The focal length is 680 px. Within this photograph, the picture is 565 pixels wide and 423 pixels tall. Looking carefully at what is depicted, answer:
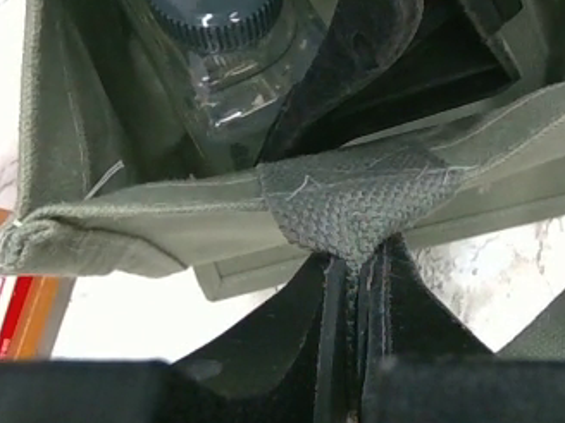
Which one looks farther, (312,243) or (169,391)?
(312,243)

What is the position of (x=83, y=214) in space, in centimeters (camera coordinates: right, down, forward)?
(-3.8, 0.0, 13.9)

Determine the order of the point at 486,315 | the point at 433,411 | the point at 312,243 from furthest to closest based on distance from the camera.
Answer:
1. the point at 486,315
2. the point at 312,243
3. the point at 433,411

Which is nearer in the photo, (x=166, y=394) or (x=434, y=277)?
(x=166, y=394)

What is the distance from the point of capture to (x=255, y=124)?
18.4 centimetres

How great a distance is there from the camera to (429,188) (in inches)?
5.05

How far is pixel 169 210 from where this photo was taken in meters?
0.140

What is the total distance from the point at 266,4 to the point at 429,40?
4.3 cm

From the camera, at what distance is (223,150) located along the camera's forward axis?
18.7cm

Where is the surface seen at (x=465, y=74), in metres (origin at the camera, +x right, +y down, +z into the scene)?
(0.046, -0.035, 0.165)

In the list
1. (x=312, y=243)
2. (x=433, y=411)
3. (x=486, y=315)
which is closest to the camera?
(x=433, y=411)

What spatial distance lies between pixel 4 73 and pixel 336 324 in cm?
40.5

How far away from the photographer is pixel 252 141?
0.614ft

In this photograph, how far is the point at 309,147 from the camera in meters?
0.186

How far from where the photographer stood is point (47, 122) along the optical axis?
0.153 m

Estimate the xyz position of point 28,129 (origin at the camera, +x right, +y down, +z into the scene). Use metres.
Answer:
(-0.051, -0.017, 0.146)

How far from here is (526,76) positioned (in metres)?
0.420

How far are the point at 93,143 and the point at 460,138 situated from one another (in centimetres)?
9.3

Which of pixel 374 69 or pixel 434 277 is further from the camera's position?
pixel 434 277

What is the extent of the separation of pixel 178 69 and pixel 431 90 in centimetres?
6.8

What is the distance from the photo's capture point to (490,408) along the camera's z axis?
0.104 feet

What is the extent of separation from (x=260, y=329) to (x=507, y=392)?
0.203 feet

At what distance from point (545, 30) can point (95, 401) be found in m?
0.436
